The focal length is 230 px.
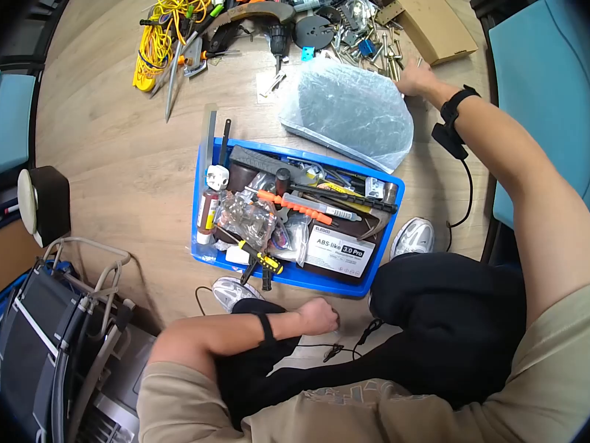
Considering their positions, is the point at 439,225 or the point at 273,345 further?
the point at 439,225

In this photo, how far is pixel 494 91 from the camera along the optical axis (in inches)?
13.73

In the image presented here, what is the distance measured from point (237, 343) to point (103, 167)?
0.716m

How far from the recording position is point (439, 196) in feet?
1.655

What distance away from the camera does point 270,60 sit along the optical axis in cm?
43.6

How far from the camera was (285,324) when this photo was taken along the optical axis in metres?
0.423

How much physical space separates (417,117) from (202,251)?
61.0cm

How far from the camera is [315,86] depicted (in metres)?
0.359

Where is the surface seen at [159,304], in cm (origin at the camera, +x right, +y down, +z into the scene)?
(-51.1, 31.0, 69.9)

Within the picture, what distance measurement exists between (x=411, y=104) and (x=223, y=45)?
0.481m

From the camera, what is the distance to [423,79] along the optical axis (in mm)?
275

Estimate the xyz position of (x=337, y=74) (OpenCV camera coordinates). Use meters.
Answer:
(0.074, -0.265, 0.340)

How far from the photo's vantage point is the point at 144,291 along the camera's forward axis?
694 mm

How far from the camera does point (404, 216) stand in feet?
1.726

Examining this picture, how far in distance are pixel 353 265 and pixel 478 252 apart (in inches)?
17.96

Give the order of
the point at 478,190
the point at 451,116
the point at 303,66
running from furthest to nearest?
the point at 478,190 → the point at 303,66 → the point at 451,116

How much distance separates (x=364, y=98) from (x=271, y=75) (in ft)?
0.767

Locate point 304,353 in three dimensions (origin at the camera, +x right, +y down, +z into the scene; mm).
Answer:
(31, 466, 702)

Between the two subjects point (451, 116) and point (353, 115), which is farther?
point (353, 115)

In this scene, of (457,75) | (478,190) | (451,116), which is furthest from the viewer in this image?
(478,190)

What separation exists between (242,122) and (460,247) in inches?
26.93

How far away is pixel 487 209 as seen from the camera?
0.493m

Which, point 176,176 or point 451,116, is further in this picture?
point 176,176
